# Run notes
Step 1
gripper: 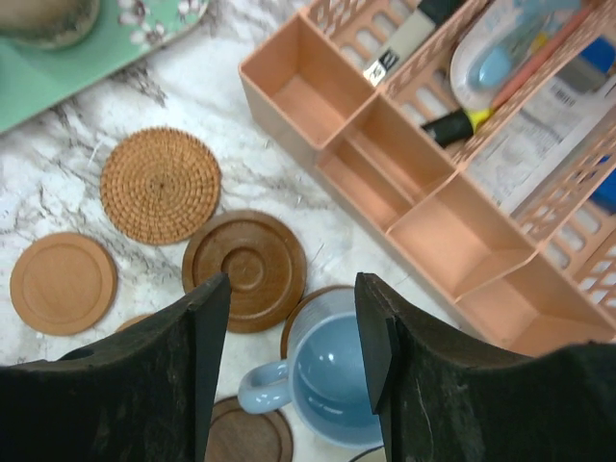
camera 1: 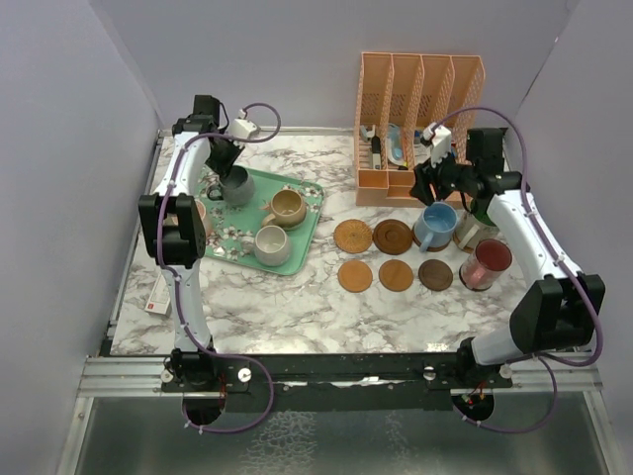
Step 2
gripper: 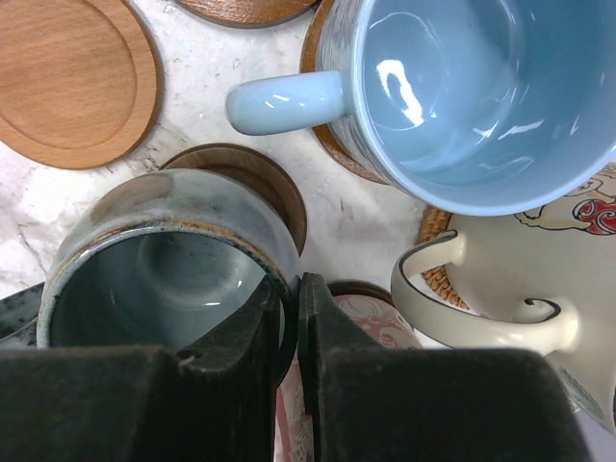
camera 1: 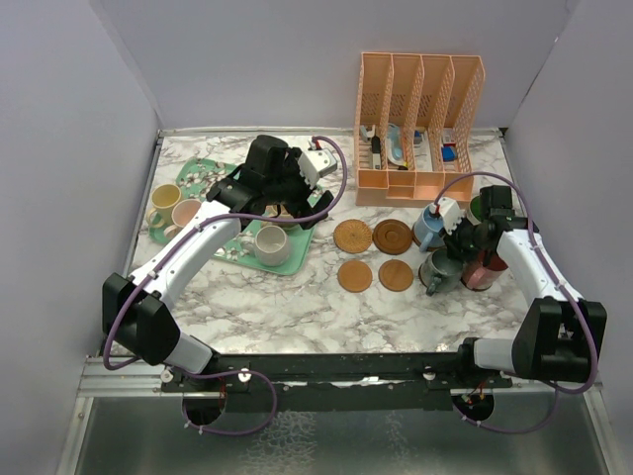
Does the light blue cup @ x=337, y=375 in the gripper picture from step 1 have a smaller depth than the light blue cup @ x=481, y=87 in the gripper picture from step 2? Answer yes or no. No.
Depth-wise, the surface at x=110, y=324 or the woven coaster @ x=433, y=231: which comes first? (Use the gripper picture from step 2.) The surface at x=110, y=324.
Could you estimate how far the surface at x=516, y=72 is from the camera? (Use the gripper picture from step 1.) Roughly 13.6 in.
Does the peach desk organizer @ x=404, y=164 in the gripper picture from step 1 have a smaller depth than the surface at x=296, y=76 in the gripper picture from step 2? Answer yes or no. No.
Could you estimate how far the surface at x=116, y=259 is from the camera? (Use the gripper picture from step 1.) Roughly 13.3 in.
